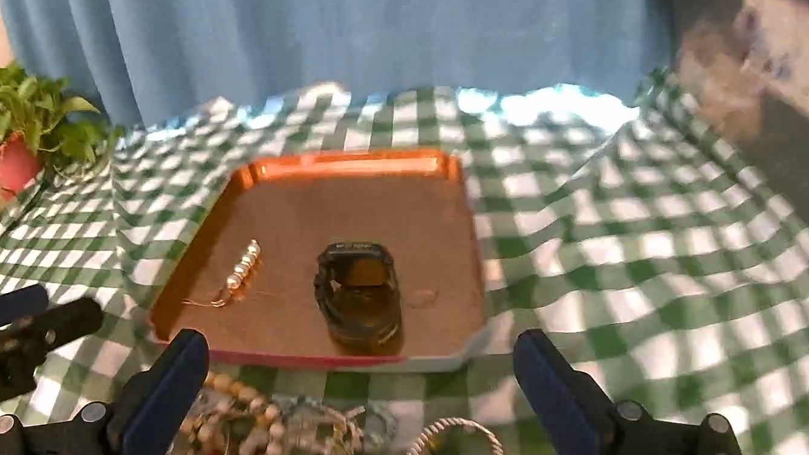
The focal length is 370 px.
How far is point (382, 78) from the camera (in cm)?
50.6
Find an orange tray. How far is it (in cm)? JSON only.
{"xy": [351, 162], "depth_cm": 40.8}
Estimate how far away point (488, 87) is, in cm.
47.9
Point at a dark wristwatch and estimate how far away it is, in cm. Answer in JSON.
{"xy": [360, 295], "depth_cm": 26.2}
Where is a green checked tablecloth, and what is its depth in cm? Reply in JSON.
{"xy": [635, 238], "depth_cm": 25.8}
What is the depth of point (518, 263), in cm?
26.2
